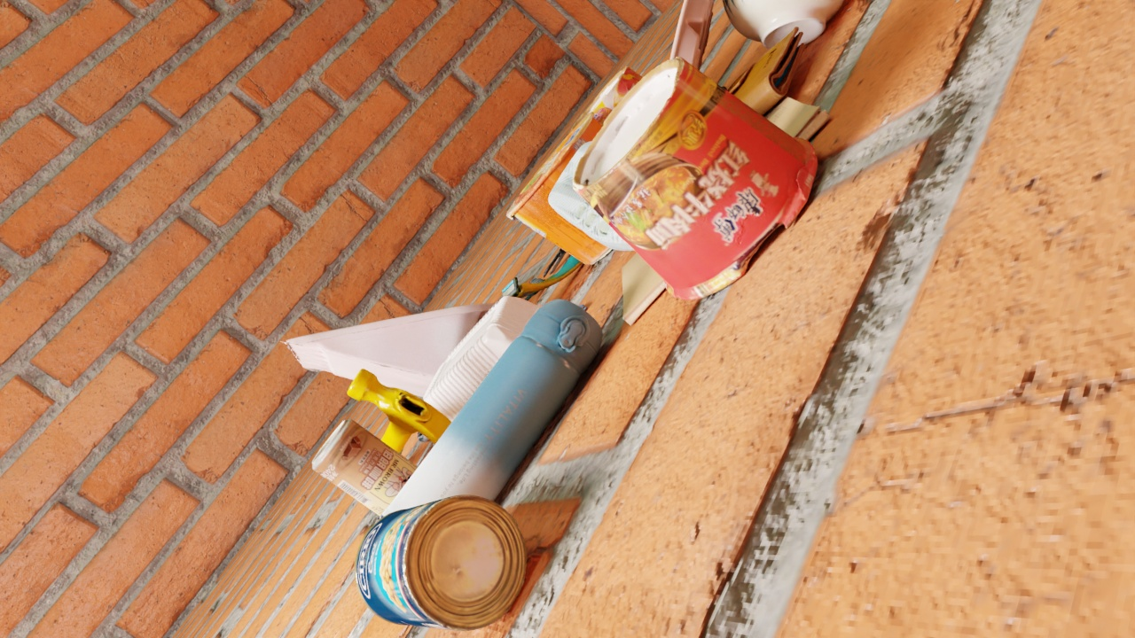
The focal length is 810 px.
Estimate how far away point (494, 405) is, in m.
0.598
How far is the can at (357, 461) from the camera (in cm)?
77.9
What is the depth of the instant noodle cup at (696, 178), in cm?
54.7
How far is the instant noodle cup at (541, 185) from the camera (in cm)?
92.3
